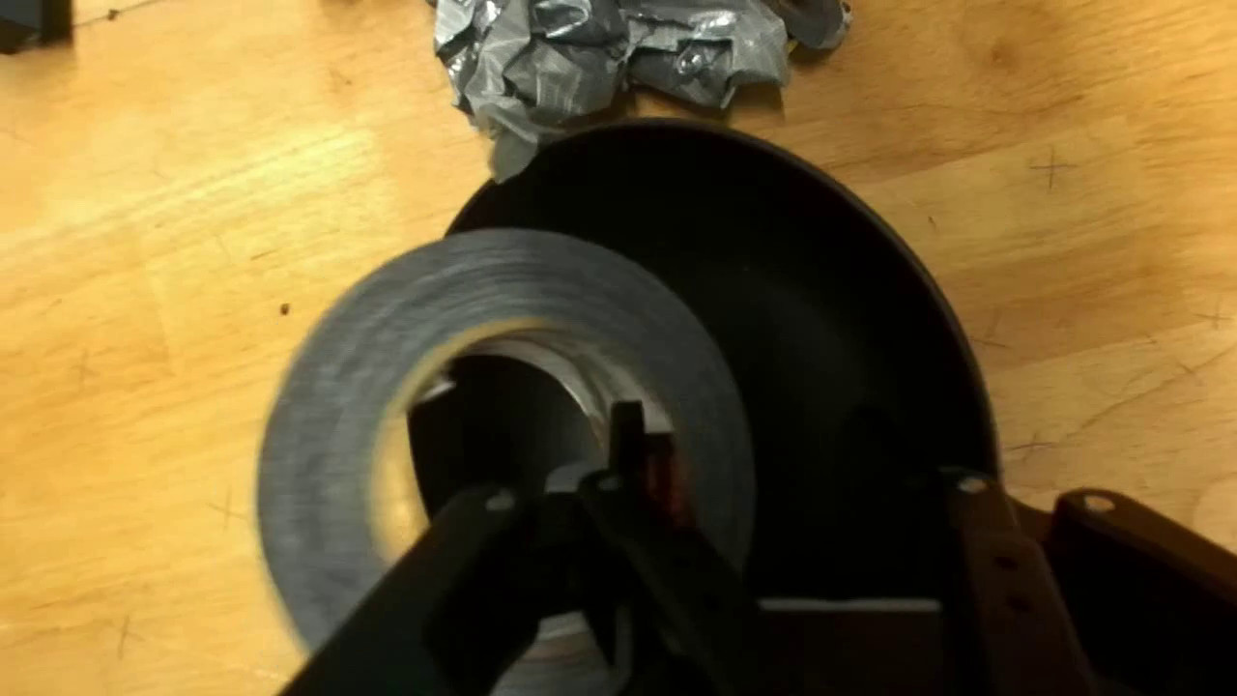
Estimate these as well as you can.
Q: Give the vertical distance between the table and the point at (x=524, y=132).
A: 6.8 cm
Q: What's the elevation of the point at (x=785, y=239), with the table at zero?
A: 1.8 cm
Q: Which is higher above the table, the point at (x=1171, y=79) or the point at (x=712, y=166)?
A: The point at (x=712, y=166)
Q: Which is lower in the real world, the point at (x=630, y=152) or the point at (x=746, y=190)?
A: The point at (x=746, y=190)
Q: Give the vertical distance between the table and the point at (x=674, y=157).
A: 4.6 cm
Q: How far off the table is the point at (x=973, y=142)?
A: 0.0 cm
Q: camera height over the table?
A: 26.5 cm
